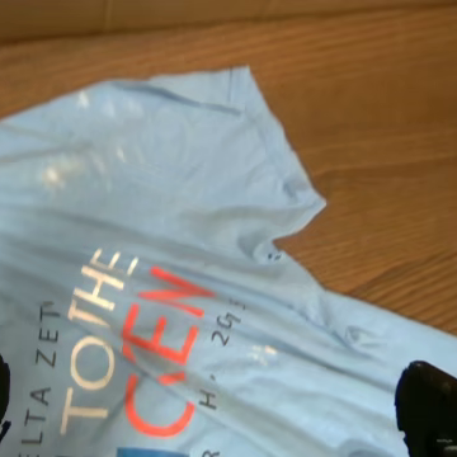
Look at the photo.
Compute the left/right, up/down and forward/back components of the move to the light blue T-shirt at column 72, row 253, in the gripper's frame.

left 0.100 metres, down 0.082 metres, forward 0.203 metres

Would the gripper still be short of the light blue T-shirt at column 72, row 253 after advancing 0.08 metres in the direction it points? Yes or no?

yes

